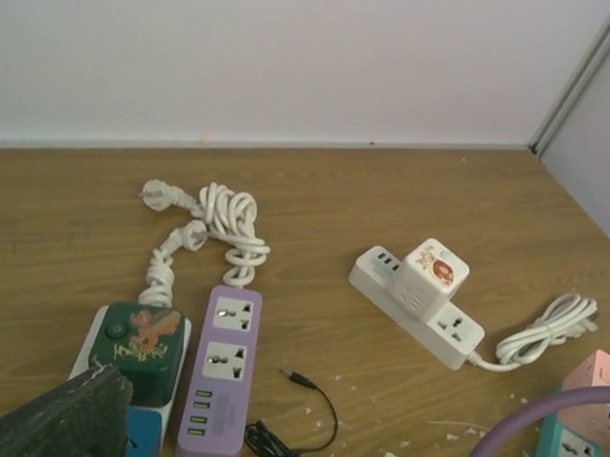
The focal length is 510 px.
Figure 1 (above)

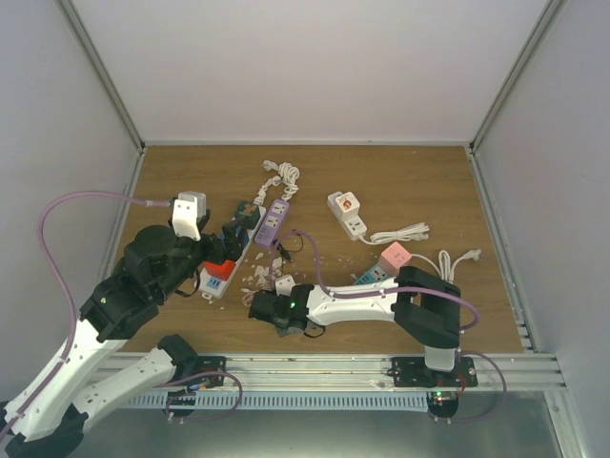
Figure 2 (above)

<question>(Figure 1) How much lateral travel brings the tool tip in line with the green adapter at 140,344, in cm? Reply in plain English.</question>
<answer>The side offset from the fingertips to the green adapter at 140,344 works out to 16.1 centimetres left.</answer>
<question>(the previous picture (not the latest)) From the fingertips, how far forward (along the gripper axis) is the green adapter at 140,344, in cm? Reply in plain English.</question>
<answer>In the gripper's forward direction, the gap from the tips to the green adapter at 140,344 measures 21.5 centimetres.</answer>
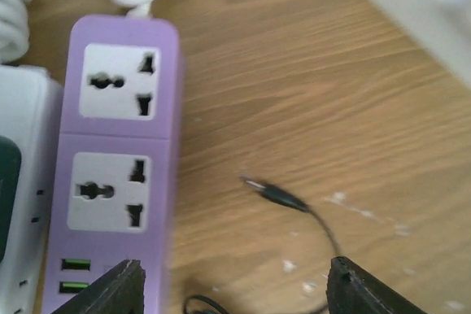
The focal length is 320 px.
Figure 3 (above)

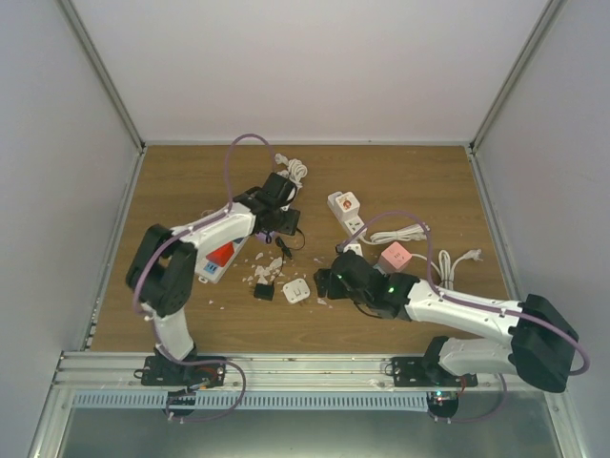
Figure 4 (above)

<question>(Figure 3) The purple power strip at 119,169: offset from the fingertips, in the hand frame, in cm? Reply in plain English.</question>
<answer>The hand-frame displacement from the fingertips to the purple power strip at 119,169 is 5.0 centimetres left, 1.0 centimetres up and 5.3 centimetres forward.</answer>
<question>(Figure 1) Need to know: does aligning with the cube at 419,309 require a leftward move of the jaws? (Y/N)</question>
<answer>N</answer>
